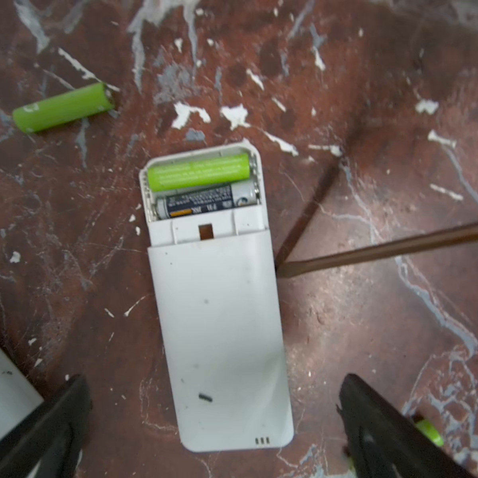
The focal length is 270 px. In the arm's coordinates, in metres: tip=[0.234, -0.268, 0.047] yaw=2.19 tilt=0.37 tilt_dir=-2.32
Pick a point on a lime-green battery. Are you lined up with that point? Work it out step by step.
Lime-green battery: at (90, 100)
Where the gripper would land: (216, 357)
Gap right in the picture ≈ -0.055 m
Gap up in the picture ≈ 0.104 m
Picture right, in the arm's axes = (cos(yaw), sin(yaw)) = (cos(2.19), sin(2.19)) = (-0.580, 0.814)
Picture up, in the arm's axes = (-sin(yaw), cos(yaw)) = (-0.814, -0.580)
Move = gap right * picture right + gap up * picture up = -0.055 * (-0.580, 0.814) + 0.104 * (-0.814, -0.580) = (-0.053, -0.105) m
Target = tip + move = (0.234, -0.268) + (-0.053, -0.105) = (0.181, -0.373) m
Distance to move = sqrt((-0.053)^2 + (-0.105)^2) = 0.118 m
Lined up (within 0.02 m)? 0.118 >= 0.02, so no
